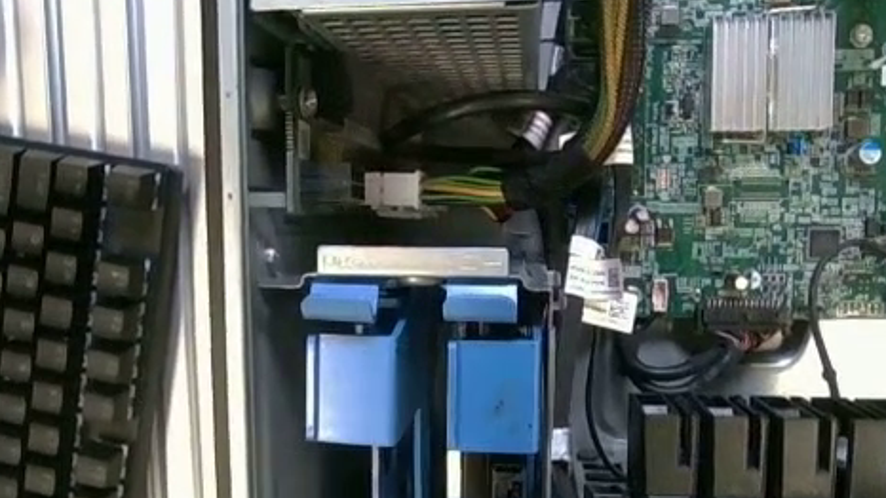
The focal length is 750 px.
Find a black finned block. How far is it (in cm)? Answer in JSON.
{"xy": [803, 470], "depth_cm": 22.7}
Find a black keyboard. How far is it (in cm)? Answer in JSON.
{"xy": [4, 438], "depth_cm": 33.3}
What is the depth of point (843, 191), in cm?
28.7
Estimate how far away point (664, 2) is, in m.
0.290
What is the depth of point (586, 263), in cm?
24.4
